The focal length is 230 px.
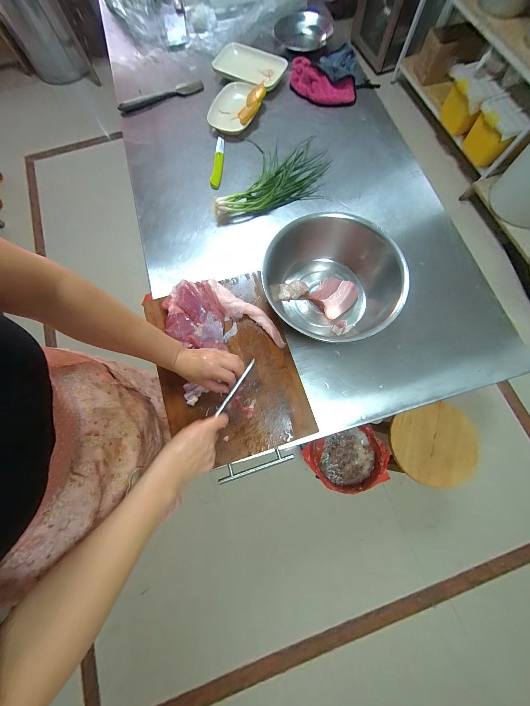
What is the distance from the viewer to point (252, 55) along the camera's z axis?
2.221 ft

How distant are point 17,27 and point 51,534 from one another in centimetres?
284.4

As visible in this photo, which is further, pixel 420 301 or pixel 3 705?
pixel 420 301

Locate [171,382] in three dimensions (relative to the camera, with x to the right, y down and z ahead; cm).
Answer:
(-18.1, 5.7, 43.9)

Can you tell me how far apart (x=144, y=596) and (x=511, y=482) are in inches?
67.28

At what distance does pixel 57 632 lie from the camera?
0.200 m

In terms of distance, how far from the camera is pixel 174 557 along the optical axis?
42.20 inches

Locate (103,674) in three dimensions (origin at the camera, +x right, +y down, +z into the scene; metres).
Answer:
(-0.603, 1.203, 0.849)

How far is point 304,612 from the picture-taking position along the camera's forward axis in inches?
37.97

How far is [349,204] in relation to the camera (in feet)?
1.920

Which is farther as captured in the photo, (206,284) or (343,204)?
(343,204)

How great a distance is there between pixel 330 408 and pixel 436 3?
2.480 m

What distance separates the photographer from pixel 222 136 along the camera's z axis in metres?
0.627

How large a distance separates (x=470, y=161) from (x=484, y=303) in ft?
4.787

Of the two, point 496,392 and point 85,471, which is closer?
point 85,471

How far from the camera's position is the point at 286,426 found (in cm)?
43.1

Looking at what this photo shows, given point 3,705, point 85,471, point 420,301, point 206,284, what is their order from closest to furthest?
point 3,705 < point 85,471 < point 206,284 < point 420,301

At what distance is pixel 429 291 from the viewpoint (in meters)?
0.528

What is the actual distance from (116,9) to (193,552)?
7.045 feet

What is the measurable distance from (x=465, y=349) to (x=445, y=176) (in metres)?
1.618

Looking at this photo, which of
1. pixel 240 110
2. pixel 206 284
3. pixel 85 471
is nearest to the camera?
pixel 85 471

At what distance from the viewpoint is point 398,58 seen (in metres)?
1.601

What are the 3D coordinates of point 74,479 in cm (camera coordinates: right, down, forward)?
(-23.0, 15.2, 27.3)
